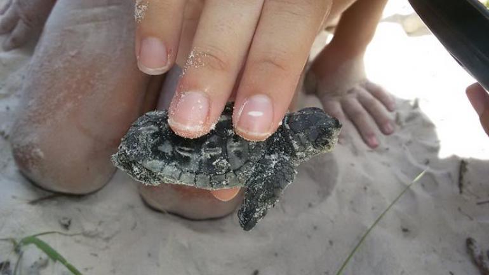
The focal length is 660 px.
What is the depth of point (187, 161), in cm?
19.1
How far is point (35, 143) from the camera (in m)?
0.222
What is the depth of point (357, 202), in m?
0.243
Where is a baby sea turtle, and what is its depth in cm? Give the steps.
Location: (227, 156)
Edge pixels: (112, 158), (331, 149)
Span in the image = √((331 − 112)² + (158 − 149)²) = 219 px
Actual span ≈ 6.4 cm
Depth = focal length × actual span / span in the image = 660 × 6.4 / 219 = 19.3 cm
